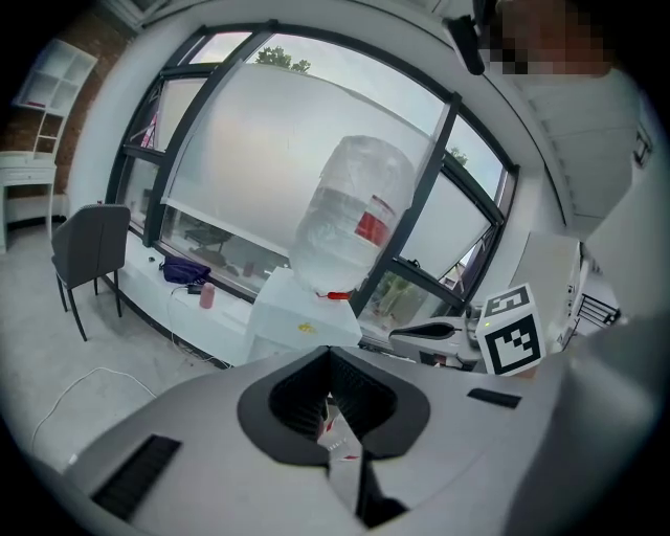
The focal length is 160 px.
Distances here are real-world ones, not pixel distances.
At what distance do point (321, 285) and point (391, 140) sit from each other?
1.084 metres

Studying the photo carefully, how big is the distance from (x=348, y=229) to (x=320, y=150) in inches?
32.12

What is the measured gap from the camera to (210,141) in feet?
2.403

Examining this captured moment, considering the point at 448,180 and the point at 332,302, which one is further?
the point at 448,180

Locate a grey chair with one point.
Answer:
[92, 251]

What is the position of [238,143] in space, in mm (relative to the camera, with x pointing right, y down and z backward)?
(-621, -813, -767)

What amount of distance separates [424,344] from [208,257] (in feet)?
4.426

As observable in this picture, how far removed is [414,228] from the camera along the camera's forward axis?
3.717ft

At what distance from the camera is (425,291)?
4.256 ft

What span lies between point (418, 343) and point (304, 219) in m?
0.354

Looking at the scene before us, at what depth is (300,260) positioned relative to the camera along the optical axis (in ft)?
1.254

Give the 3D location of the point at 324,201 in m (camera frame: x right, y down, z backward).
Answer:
(-0.024, -0.160, -0.354)

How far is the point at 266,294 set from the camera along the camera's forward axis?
364 millimetres

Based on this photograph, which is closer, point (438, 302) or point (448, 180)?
point (448, 180)

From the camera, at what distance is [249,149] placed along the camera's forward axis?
0.788 metres

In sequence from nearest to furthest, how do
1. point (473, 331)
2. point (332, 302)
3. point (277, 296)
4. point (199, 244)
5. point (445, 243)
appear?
1. point (473, 331)
2. point (277, 296)
3. point (332, 302)
4. point (199, 244)
5. point (445, 243)

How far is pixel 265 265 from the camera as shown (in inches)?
41.29

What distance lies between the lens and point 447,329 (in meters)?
0.185
